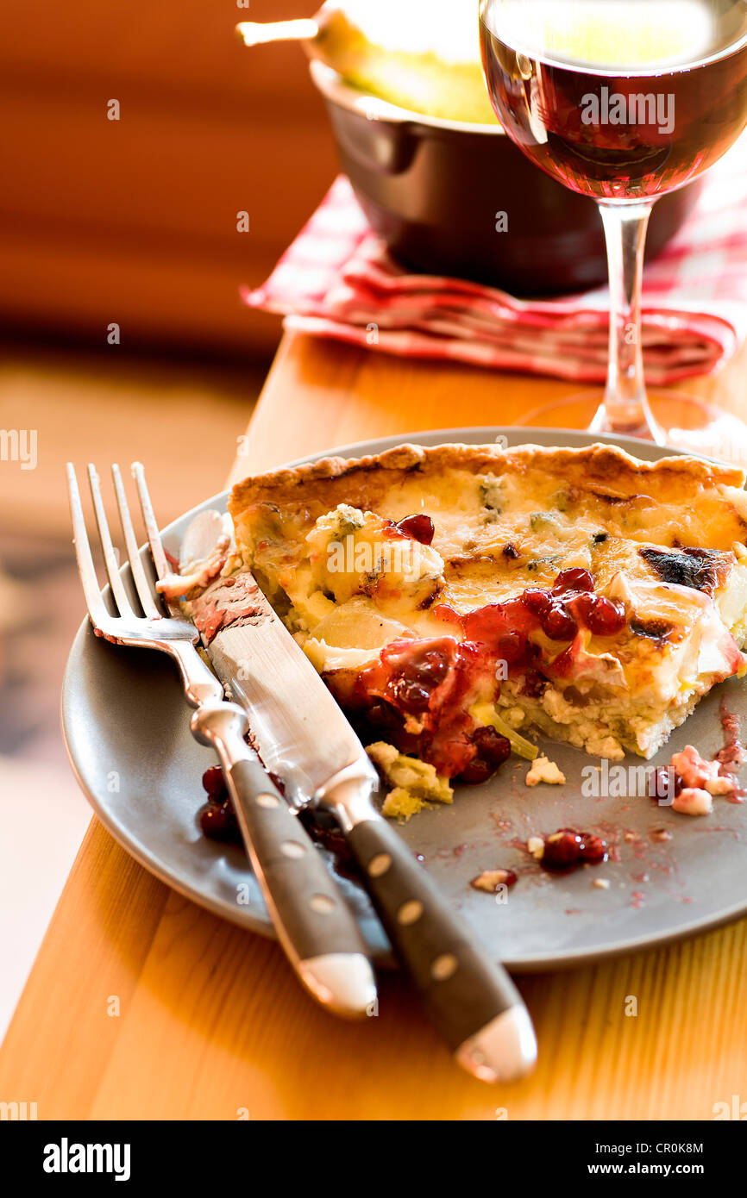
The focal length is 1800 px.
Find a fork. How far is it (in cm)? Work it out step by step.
Pixel: (240, 764)
Edges: (72, 467), (365, 1013)
Span in pixels = sqrt((365 - 72)^2 + (1013 - 467)^2) = 620 px
Actual span: about 17.0 cm
Distance = focal length * actual span / span in pixels = 1800 * 17.0 / 620 = 49.4 cm
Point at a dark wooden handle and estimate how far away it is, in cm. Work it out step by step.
Pixel: (291, 871)
Edges: (236, 764), (335, 952)
Span in pixels = sqrt((335 - 236)^2 + (952 - 764)^2) = 212 px
Actual span: about 5.7 cm
Distance = focal length * actual span / span in pixels = 1800 * 5.7 / 212 = 48.4 cm
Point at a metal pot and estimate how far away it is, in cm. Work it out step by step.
Pixel: (473, 198)
Edges: (314, 83), (652, 255)
Span in pixels = sqrt((652 - 314)^2 + (255 - 83)^2) = 379 px
Actual span: about 15.2 cm
Distance = focal length * actual span / span in pixels = 1800 * 15.2 / 379 = 72.2 cm
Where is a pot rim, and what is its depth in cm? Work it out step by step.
Pixel: (385, 107)
Edges: (313, 80), (505, 135)
Span in pixels = sqrt((505 - 313)^2 + (135 - 80)^2) = 200 px
Actual span: about 7.9 cm
Distance = focal length * actual span / span in pixels = 1800 * 7.9 / 200 = 71.1 cm
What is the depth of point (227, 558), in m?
0.607
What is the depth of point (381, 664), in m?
0.556
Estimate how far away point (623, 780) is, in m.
0.544
